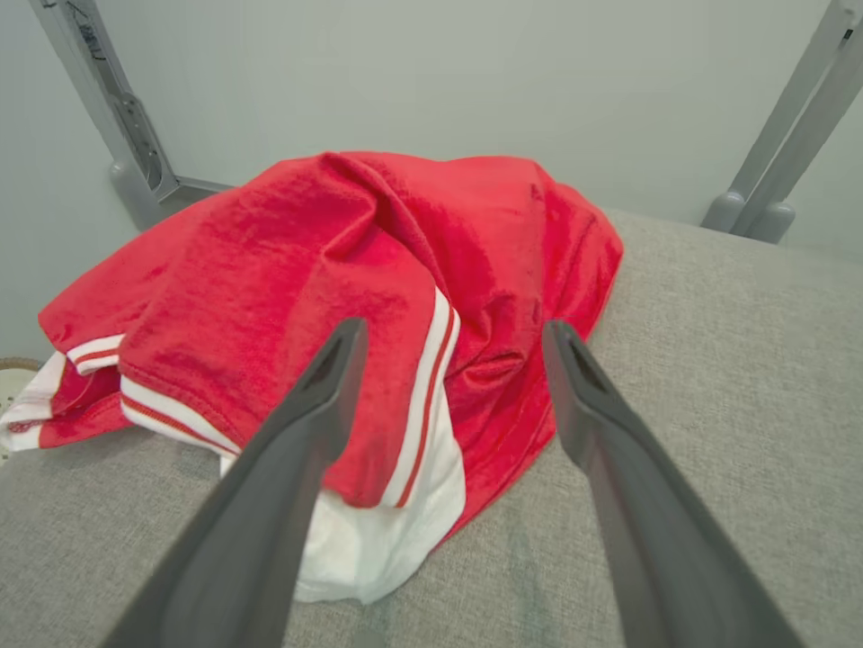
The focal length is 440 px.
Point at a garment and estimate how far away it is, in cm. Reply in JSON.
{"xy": [454, 250], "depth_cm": 19.1}
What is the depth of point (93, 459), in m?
0.200
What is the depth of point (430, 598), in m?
0.162
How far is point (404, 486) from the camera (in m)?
0.139
